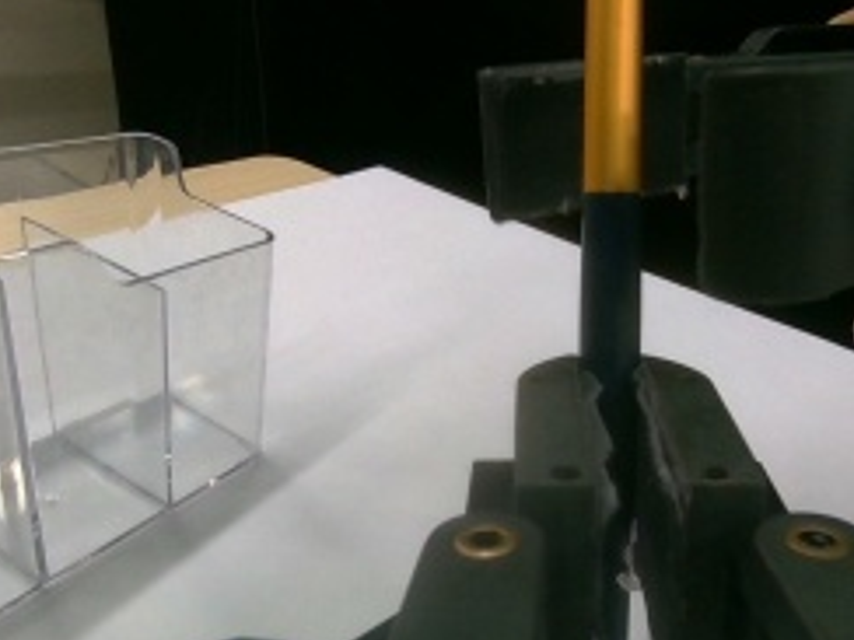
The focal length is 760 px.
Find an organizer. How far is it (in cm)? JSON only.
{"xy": [33, 295], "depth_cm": 16.7}
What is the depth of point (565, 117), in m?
0.12
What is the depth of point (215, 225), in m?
0.24
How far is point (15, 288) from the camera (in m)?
0.16
